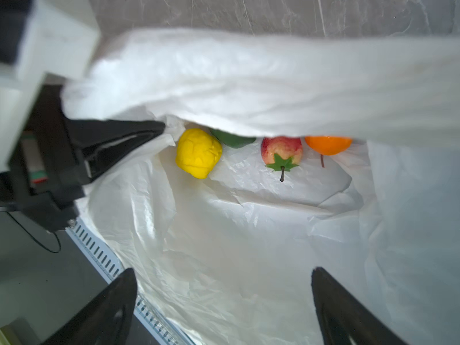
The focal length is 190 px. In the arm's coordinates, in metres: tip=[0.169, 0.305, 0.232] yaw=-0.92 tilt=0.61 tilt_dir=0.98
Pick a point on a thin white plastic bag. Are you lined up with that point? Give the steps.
Thin white plastic bag: pixel (253, 238)
Where the gripper would land if it went straight down: (255, 220)
Gap right in the image ≈ -0.004 m
Gap up in the image ≈ -0.027 m
Image right, in the arm's axes = (cos(yaw), sin(yaw)) = (cos(-0.92), sin(-0.92)) = (0.606, -0.796)
Image up, in the arm's axes = (-sin(yaw), cos(yaw)) = (0.796, 0.606)
Move = gap right · image right + gap up · image up = -0.004 · (0.606, -0.796) + (-0.027) · (0.796, 0.606) = (-0.024, -0.013) m
Target = tip + move = (0.169, 0.305) + (-0.024, -0.013) = (0.145, 0.292) m
Length of the move = √((-0.024)² + (-0.013)²) = 0.027 m
Lined up (within 0.02 m)? 0.027 ≥ 0.02, so no
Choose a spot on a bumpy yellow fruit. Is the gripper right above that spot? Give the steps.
Bumpy yellow fruit: pixel (199, 157)
Where the gripper would land if it went straight down: (255, 220)
Gap right in the image ≈ -0.077 m
Gap up in the image ≈ 0.087 m
Image right, in the arm's axes = (cos(yaw), sin(yaw)) = (cos(-0.92), sin(-0.92)) = (0.606, -0.796)
Image up, in the arm's axes = (-sin(yaw), cos(yaw)) = (0.796, 0.606)
Move = gap right · image right + gap up · image up = -0.077 · (0.606, -0.796) + 0.087 · (0.796, 0.606) = (0.023, 0.114) m
Target = tip + move = (0.169, 0.305) + (0.023, 0.114) = (0.192, 0.419) m
Length of the move = √(0.023² + 0.114²) = 0.116 m
Lined up (within 0.02 m)? 0.116 ≥ 0.02, so no
